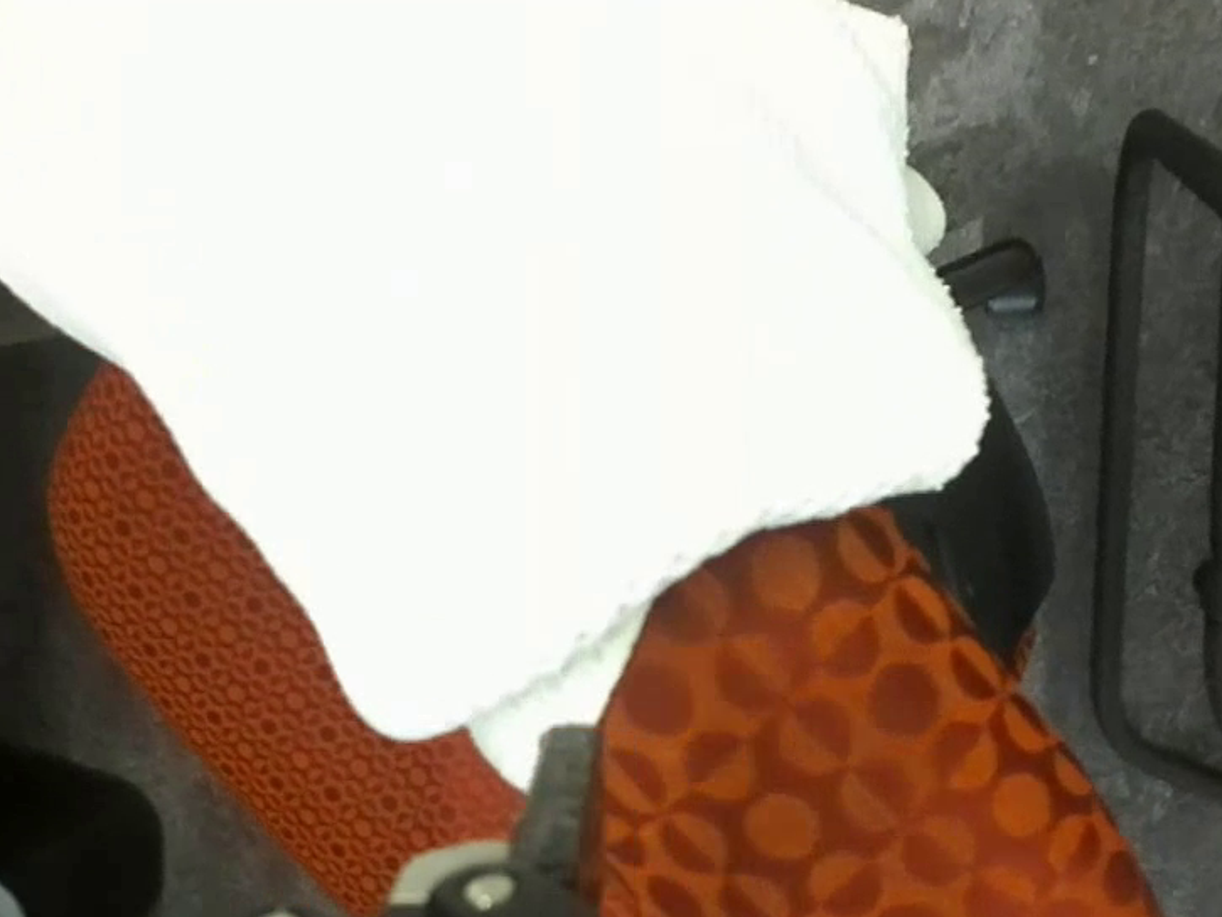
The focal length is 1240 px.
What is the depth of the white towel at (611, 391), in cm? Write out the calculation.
Actual size ≈ 15.0 cm
Endpoints: (147, 391), (985, 391)
Size in pixels = 985 - 147 = 838 px
Distance = focal length * actual size / size in pixels = 1240 * 15.0 / 838 = 22.2 cm
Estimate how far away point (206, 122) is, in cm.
21.2
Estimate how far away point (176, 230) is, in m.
0.21
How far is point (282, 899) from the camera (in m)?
1.50
